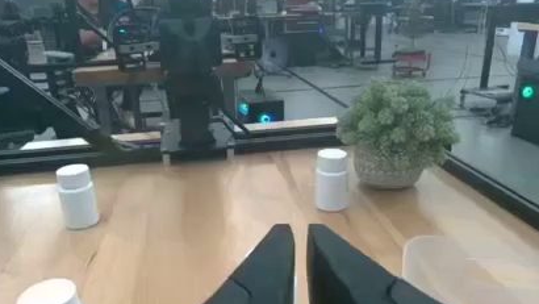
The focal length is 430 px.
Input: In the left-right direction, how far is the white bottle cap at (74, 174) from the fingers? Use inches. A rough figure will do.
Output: Left: 9 inches
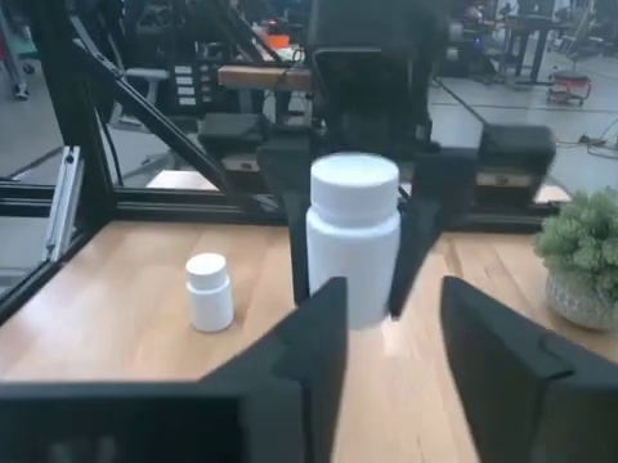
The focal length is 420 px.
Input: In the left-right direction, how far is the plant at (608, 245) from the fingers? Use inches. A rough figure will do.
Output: Right: 9 inches
